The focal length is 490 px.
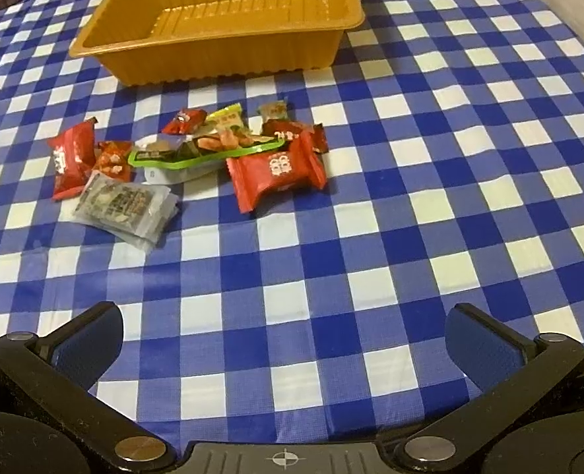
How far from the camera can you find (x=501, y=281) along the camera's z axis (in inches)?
11.72

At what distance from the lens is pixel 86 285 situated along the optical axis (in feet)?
1.09

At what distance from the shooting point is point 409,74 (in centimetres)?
42.9

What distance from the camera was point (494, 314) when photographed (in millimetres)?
286

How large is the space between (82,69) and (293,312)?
38.9cm

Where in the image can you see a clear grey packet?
(124, 206)

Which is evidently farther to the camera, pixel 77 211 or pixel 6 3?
pixel 6 3

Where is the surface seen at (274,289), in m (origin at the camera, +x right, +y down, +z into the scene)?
(-0.011, 0.034, 0.316)

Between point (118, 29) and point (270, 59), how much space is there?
0.18 metres

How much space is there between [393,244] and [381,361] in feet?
0.27

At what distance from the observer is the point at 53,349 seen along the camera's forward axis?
90mm

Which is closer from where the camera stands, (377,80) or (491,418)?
(491,418)

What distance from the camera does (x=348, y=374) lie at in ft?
0.91

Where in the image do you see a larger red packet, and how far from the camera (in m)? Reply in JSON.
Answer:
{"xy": [276, 173], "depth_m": 0.341}

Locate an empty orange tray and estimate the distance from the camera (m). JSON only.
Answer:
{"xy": [220, 62], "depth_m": 0.434}

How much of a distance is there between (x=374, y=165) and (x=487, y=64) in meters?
0.18

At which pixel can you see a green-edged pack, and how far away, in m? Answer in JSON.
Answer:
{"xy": [196, 155], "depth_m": 0.349}

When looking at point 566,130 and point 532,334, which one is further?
point 566,130

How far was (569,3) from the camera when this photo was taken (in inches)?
17.39

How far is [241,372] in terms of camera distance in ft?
0.93

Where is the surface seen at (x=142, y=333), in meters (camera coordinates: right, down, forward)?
(-0.096, 0.064, 0.306)
